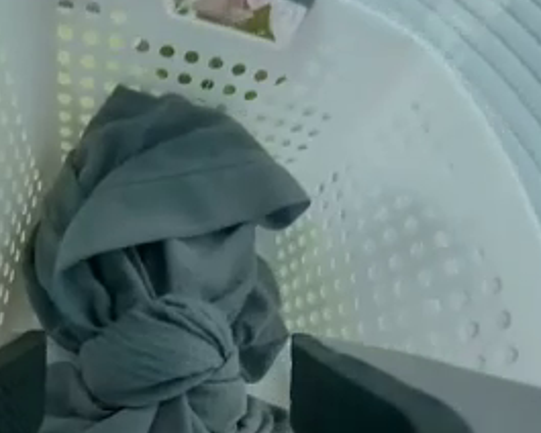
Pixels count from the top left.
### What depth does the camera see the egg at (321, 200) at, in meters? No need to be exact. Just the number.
Egg not visible

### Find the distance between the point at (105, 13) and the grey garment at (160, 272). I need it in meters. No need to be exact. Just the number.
0.15

